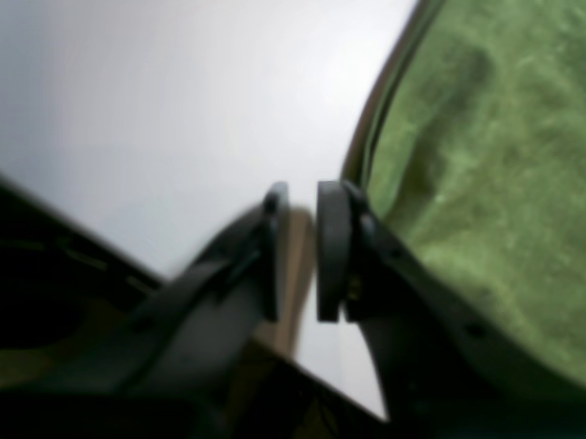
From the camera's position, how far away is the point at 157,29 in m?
0.118

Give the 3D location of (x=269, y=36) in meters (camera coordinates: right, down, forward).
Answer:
(-0.008, -0.067, 0.122)

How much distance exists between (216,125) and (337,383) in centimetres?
11.1

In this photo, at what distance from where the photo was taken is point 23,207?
11.7cm

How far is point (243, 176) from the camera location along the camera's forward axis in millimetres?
125

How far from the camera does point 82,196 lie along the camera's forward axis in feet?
0.389

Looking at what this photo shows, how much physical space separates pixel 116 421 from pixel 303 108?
0.112 m

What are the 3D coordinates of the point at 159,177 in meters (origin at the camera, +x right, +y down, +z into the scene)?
(-0.048, -0.015, 0.121)

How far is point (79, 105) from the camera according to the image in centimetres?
11.6

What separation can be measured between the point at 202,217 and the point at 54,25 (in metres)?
0.080

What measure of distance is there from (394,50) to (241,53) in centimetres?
5.9

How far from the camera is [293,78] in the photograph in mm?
125

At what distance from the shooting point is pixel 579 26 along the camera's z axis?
14.1 cm

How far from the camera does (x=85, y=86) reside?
116 mm

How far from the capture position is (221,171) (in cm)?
12.4

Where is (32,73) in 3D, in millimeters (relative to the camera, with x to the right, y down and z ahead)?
(-87, -49, 114)

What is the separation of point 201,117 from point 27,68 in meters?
0.058

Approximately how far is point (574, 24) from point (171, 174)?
0.602 ft
